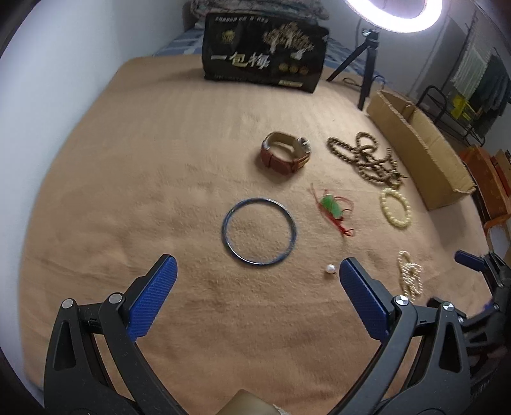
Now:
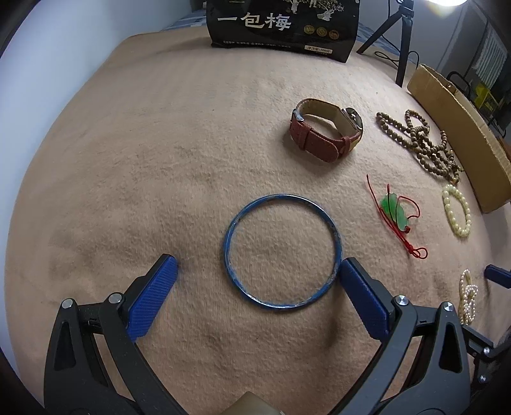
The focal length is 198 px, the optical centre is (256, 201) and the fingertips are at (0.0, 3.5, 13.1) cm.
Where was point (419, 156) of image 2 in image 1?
[360, 168]
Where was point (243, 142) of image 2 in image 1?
[230, 163]
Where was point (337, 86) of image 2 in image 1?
[300, 118]
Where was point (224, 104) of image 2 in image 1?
[216, 135]
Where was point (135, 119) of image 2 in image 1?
[150, 142]
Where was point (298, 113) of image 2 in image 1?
[266, 143]
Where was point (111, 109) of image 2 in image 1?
[126, 131]
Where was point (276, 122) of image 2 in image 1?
[252, 148]
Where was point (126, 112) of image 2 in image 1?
[140, 136]
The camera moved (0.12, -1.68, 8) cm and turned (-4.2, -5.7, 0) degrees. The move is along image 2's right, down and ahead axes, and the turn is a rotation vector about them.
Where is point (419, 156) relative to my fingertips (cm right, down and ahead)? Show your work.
Match in image 1: (360, 168)
Lens distortion: too large to triangulate
Estimated depth ≈ 14.5 cm
Right of the camera ≈ 16.5 cm
Down from the camera ≈ -4.6 cm
Offset = (right, down, depth) - fingertips = (16.5, -4.6, 14.5) - (0.0, 3.5, 13.1) = (16.5, -8.1, 1.4) cm
Between the fingers? no
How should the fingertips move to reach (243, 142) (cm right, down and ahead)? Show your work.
Match in image 1: (230, 163)
Lens distortion: small
Without the rotation = (230, 163) rotated by (4.2, 5.7, 0) degrees = (250, 148)
Parallax in x = 250 - 243 = 7 px, too small to triangulate
Estimated depth ≈ 14.4 cm
Right of the camera = (x - centre x) × depth / focal length = (243 - 256) × 14.4 / 198 = -0.9 cm
Down from the camera = (y - centre y) × depth / focal length = (142 - 201) × 14.4 / 198 = -4.3 cm
Offset = (right, down, depth) - fingertips = (-0.9, -4.3, 14.4) - (0.0, 3.5, 13.1) = (-0.9, -7.8, 1.3) cm
Between the fingers? no
